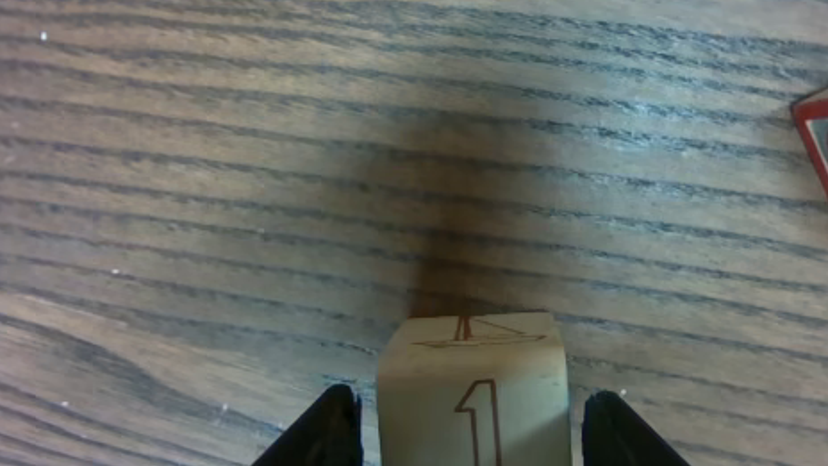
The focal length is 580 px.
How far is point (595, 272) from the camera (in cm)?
11.8
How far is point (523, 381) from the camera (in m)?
0.084
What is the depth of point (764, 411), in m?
0.119
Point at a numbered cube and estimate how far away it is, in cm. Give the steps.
Location: (475, 425)
Edge pixels: (380, 428), (568, 419)
Span in the image = sqrt((568 - 380)^2 + (428 - 419)^2) = 188 px
Physical span ≈ 2.7 cm
Depth = focal length * physical span / span in the image = 580 * 2.7 / 188 = 8.3 cm
